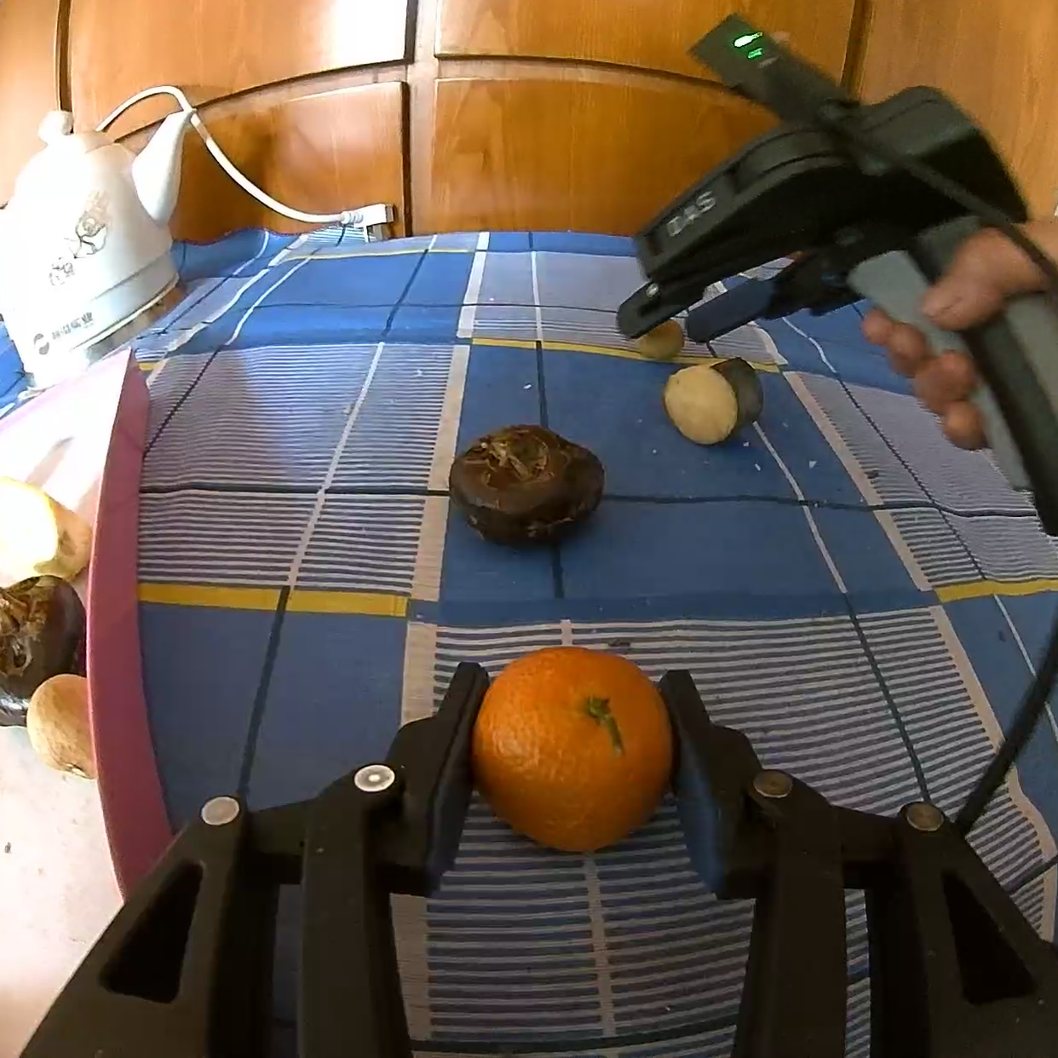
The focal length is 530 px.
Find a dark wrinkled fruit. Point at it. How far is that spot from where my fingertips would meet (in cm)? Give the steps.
Where the fingertips would meet: at (568, 681), depth ≈ 13.1 cm
Dark wrinkled fruit: at (527, 484), depth ≈ 14.5 cm
Forward = object depth - fingertip depth = 14.5 - 13.1 = 1.4 cm
Right of the fingertips ≈ -1.1 cm
Down from the fingertips ≈ -5.2 cm
Distance = √(forward² + right² + down²) = √(1.4² + (-1.1)² + (-5.2)²) = 5.5 cm
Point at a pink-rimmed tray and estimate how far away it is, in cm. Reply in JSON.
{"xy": [120, 565], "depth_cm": 11.3}
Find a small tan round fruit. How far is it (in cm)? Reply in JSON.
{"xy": [661, 339], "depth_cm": 24.1}
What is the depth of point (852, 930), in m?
0.085
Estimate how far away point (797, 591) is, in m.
0.157
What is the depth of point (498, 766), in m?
0.089
